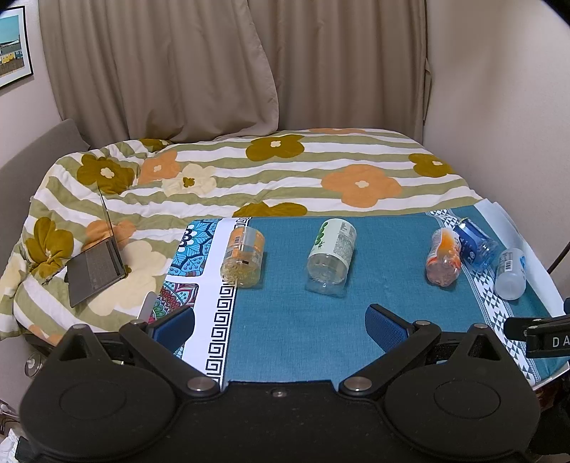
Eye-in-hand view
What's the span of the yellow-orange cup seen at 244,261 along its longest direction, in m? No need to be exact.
0.10 m

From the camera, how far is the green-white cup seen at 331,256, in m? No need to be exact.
0.36 m

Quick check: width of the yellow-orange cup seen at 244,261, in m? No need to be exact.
0.06 m

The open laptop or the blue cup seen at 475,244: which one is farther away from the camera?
The open laptop

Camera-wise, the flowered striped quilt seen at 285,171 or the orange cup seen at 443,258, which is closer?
The orange cup

